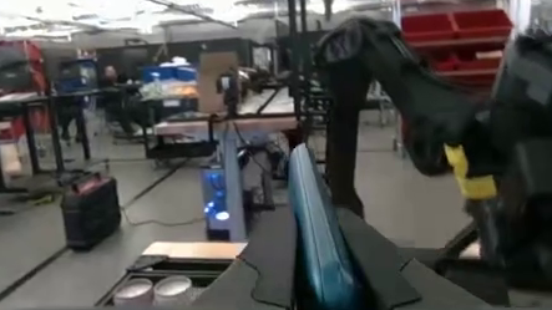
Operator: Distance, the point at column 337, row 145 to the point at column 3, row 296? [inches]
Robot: 106.7 in
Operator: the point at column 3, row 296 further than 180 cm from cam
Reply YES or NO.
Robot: YES
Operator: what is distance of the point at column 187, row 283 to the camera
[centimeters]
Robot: 69.8 cm
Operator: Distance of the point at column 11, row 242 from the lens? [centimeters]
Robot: 326.3 cm
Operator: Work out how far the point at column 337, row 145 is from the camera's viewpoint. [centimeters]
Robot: 57.7 cm
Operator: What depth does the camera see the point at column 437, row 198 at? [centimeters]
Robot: 342.3 cm
